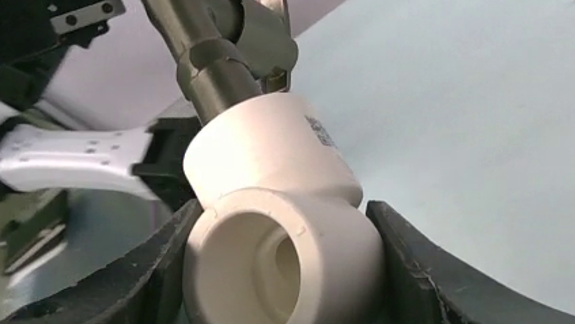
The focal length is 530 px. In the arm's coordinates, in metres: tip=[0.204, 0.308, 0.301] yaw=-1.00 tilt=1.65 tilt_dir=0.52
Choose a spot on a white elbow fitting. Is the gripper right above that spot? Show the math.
White elbow fitting: pixel (310, 272)
Where the gripper would land: (289, 210)
Gap right in the picture ≈ 0.024 m
Gap up in the picture ≈ -0.042 m
Picture right, in the arm's axes = (cos(yaw), sin(yaw)) = (cos(-1.00), sin(-1.00)) = (0.540, -0.841)
Picture up, in the arm's axes = (-sin(yaw), cos(yaw)) = (0.841, 0.540)
Move = gap right × picture right + gap up × picture up = 0.024 × (0.540, -0.841) + (-0.042) × (0.841, 0.540) = (-0.022, -0.043) m
Goal = tip + move = (0.204, 0.308) + (-0.022, -0.043) = (0.182, 0.265) m
Distance to move = √((-0.022)² + (-0.043)²) = 0.048 m
Lined up (within 0.02 m)? 0.048 ≥ 0.02, so no
